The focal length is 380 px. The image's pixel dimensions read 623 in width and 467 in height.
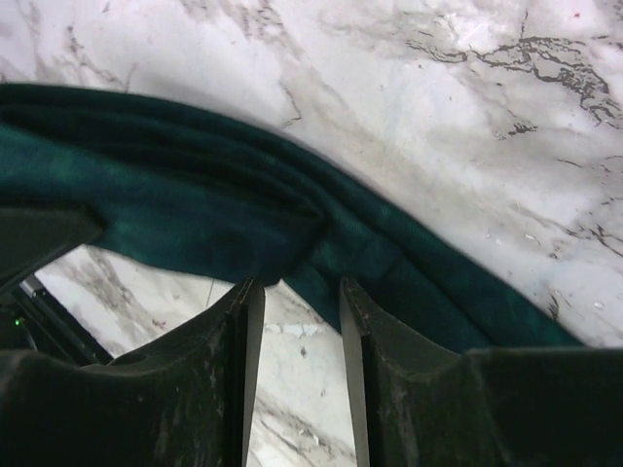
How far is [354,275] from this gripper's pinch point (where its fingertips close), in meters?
0.023

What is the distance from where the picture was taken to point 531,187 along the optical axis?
126 mm

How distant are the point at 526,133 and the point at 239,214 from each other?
10.2 centimetres

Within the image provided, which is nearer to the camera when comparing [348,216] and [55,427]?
[55,427]

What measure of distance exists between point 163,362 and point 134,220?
85 millimetres

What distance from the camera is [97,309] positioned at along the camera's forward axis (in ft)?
0.970

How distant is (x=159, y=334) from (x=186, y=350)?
20.8 centimetres

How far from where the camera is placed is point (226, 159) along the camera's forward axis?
157 millimetres

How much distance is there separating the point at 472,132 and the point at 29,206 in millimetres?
151

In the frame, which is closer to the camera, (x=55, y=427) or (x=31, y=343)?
(x=55, y=427)

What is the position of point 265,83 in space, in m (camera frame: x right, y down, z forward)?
(-0.021, -0.066, 0.164)

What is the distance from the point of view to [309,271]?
16.4 centimetres

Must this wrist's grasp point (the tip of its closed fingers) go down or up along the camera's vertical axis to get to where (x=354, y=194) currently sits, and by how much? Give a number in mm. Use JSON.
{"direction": "up", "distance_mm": 36}

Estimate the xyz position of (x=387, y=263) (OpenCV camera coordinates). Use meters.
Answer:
(0.028, 0.010, 0.147)

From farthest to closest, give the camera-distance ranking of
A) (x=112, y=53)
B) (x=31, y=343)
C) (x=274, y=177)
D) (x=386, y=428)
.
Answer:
(x=31, y=343), (x=112, y=53), (x=274, y=177), (x=386, y=428)

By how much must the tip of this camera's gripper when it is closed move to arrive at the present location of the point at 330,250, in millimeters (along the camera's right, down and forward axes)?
(12, -14, 6)

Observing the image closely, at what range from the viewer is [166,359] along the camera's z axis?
71 mm

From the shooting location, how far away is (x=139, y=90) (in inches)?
7.97

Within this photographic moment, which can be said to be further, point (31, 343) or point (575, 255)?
point (31, 343)

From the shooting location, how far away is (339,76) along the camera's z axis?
14.7 centimetres

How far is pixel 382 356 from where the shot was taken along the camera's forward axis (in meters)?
0.071

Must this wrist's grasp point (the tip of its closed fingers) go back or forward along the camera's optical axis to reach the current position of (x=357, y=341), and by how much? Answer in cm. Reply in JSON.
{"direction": "back", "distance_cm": 6.1}

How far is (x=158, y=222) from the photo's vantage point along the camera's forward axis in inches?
5.52

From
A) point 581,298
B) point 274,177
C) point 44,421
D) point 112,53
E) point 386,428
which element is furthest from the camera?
point 112,53

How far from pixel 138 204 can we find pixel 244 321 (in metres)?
0.061

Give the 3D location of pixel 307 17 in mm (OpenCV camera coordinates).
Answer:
(-3, -84, 146)

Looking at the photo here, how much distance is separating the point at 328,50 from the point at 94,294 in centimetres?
25.4
